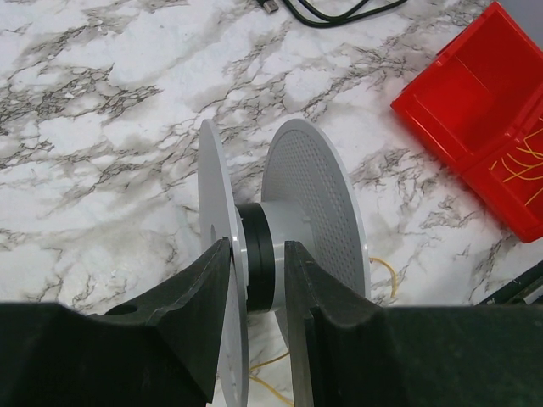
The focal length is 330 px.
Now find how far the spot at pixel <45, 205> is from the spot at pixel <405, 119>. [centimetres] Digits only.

40.3

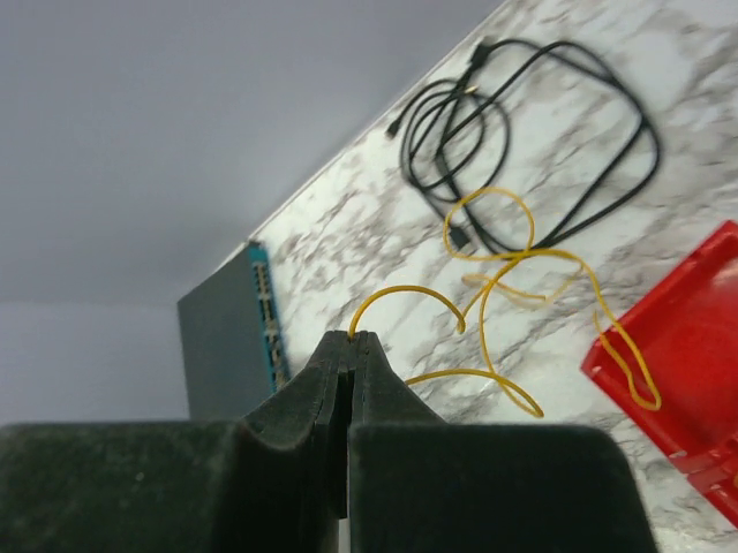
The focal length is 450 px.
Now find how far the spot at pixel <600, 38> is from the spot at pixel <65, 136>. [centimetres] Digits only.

65.4

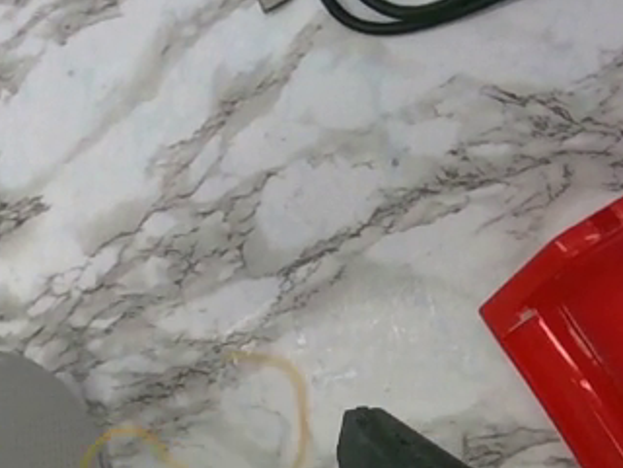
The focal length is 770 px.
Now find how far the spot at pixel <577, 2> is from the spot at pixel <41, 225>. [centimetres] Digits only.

30.8

